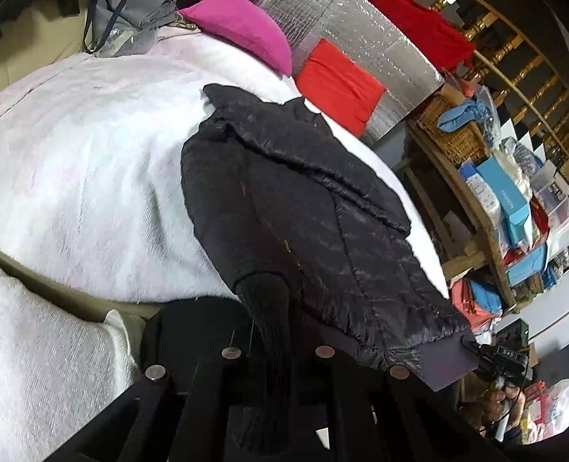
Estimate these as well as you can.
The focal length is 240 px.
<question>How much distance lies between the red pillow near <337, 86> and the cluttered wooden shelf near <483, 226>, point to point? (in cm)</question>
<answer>I get 80.7 cm.</answer>
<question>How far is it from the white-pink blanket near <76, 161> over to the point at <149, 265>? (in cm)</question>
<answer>Around 15.7 cm.</answer>
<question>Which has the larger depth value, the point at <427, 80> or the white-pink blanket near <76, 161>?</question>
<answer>The point at <427, 80>.</answer>
